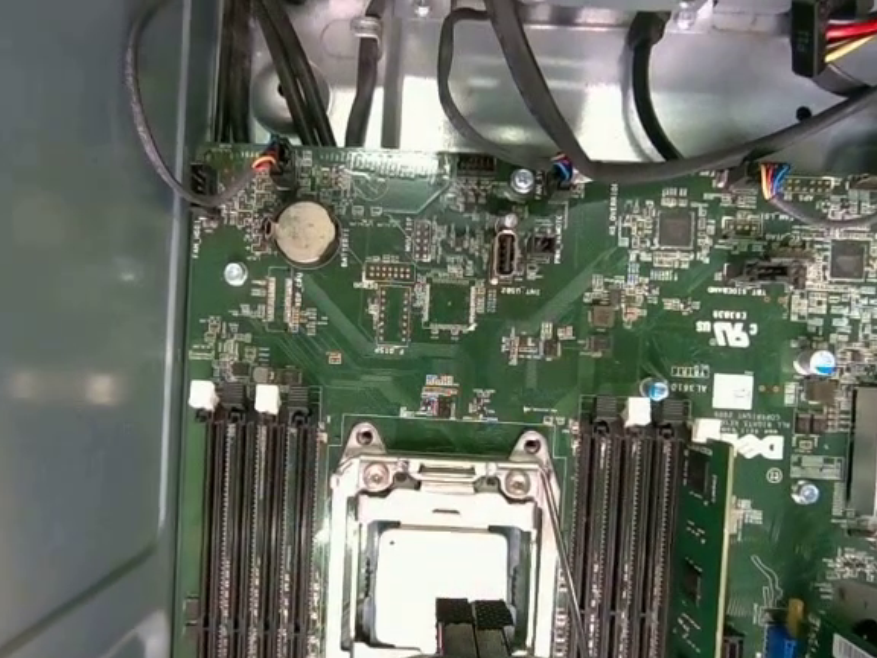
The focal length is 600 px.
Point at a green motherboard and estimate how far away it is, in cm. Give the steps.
Pixel: (384, 291)
Endpoints: (184, 436), (851, 436)
Size in the image = 851 - 184 = 667 px
Physical size ≈ 22.5 cm
Distance = focal length × physical size / size in the image = 600 × 22.5 / 667 = 20.2 cm
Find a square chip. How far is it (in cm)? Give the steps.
Pixel: (847, 258)
Endpoints: (848, 241), (848, 279)
Size in the image = 279 - 241 = 38 px
Physical size ≈ 1.3 cm
Distance = focal length × physical size / size in the image = 600 × 1.3 / 38 = 20.5 cm
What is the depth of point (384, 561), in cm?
19.5
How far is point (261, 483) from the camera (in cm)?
20.3
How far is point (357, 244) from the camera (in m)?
0.202
